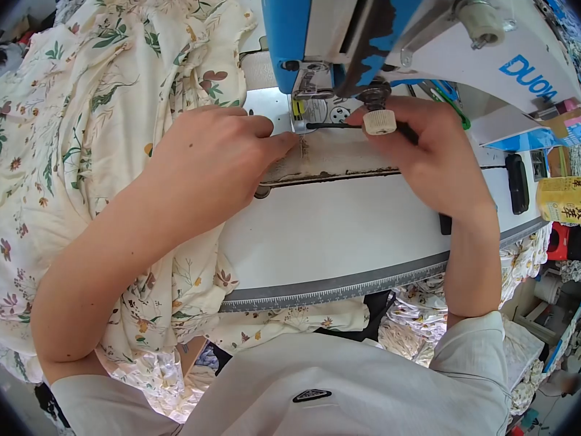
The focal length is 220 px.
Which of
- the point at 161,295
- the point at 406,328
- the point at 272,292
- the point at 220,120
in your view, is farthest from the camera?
the point at 406,328

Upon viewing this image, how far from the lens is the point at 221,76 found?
0.737 feet

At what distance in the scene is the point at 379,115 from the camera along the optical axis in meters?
0.111

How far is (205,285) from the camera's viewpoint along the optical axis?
20.5 centimetres

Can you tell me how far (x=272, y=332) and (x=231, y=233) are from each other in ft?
0.752

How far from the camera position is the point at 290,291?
249mm

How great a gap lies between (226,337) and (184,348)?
0.444 metres

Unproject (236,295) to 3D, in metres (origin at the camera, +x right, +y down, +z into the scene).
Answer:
(-0.064, 0.091, 0.247)

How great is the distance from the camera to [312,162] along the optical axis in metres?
0.238

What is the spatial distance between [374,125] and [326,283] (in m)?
0.187

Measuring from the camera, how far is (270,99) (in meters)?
0.231

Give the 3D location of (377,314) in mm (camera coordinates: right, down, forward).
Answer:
(189, 213, 432)

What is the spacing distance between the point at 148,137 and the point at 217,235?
0.117 m

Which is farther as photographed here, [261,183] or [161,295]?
[261,183]

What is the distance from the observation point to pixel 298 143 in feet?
0.778

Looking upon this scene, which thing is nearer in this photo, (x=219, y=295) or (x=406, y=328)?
(x=219, y=295)

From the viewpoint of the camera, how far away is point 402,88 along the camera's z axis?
23.3cm

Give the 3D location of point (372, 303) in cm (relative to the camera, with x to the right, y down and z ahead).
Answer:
(16.6, 17.6, 41.3)

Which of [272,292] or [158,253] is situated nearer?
[158,253]

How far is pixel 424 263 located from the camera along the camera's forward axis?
249 millimetres

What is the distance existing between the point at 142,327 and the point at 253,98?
28.8cm

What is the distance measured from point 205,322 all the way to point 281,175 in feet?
0.652

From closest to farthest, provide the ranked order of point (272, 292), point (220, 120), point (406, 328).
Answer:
point (220, 120) → point (272, 292) → point (406, 328)
